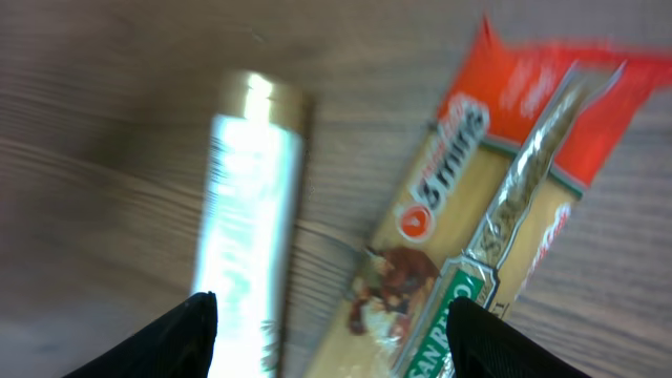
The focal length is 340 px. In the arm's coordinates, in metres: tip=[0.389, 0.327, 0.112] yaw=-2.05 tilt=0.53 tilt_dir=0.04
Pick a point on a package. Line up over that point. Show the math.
Package: pixel (540, 105)
Where the gripper would land: (380, 257)
Offset right in the image ~ 0.073 m
Offset up in the image ~ 0.073 m
Image right, in the arm's axes = (cos(yaw), sin(yaw)) = (cos(-2.05), sin(-2.05)) = (-0.461, -0.887)
Image up, in the arm's axes = (-sin(yaw), cos(yaw)) = (0.887, -0.461)
Move = offset right * image right + offset up * image up = 0.073 * (-0.461, -0.887) + 0.073 * (0.887, -0.461) = (0.031, -0.098) m
Target = tip + move = (0.389, 0.327) + (0.031, -0.098) = (0.420, 0.229) m
Length of the move = sqrt(0.031**2 + (-0.098)**2) = 0.103 m
Lined up already (within 0.02 m)? 0.103 >= 0.02, so no
